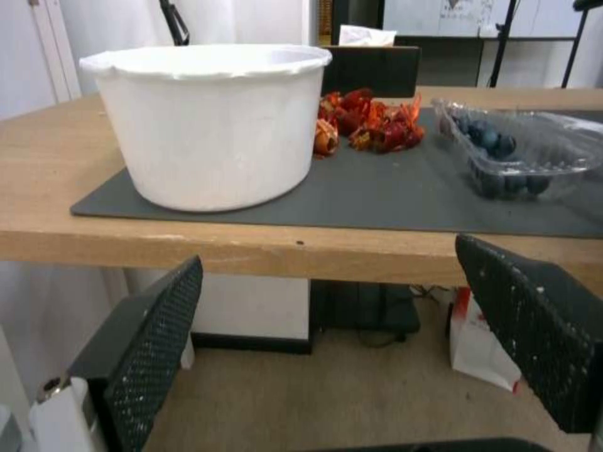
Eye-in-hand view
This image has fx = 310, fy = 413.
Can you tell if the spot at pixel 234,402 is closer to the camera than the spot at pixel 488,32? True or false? true
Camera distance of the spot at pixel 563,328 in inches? From the lens, the spot at pixel 563,328 is about 2.8 inches away.
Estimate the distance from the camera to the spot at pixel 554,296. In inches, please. Relative to the camera, the spot at pixel 554,296 sits at a depth of 3.0 inches.
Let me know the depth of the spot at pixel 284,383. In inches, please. Along the camera's viewing axis, the spot at pixel 284,383 is 42.6 inches out.
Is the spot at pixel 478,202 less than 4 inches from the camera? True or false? false
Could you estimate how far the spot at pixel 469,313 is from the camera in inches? From where the picture was taken, the spot at pixel 469,313 is about 40.6 inches away.
